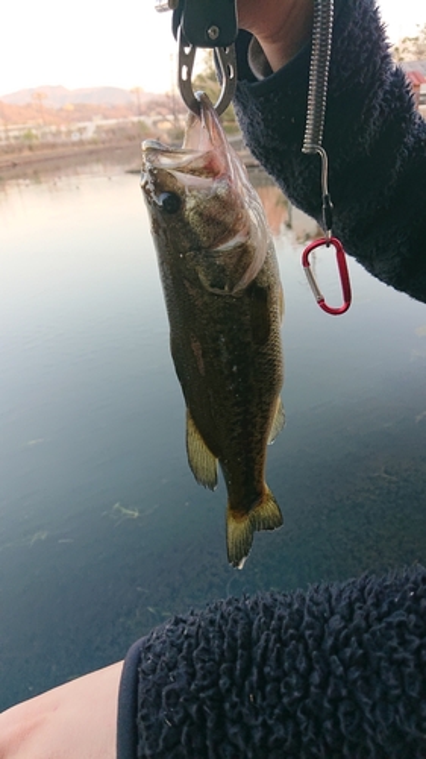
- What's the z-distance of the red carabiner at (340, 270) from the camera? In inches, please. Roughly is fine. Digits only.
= 17
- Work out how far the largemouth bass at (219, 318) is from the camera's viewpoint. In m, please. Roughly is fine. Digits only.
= 0.43
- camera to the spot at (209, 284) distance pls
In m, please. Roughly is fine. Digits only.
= 0.42
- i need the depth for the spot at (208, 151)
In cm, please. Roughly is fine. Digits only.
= 41
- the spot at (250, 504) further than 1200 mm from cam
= no
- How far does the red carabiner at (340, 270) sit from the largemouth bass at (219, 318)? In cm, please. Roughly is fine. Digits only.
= 8
